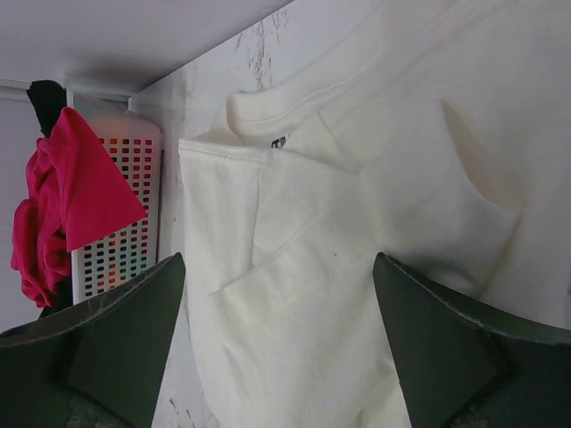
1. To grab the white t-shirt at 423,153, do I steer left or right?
right
